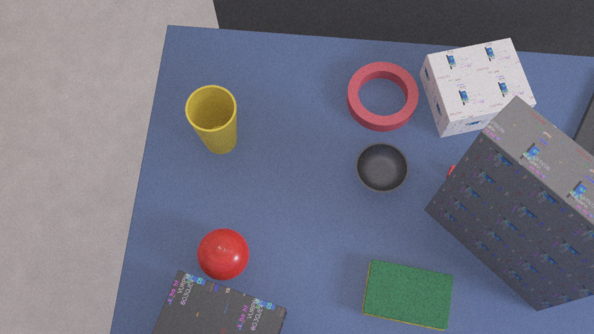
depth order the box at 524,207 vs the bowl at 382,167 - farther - the bowl
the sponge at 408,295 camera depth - 31.7in
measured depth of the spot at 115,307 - 32.5in
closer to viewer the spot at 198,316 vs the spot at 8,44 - the spot at 198,316
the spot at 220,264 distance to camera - 30.9in
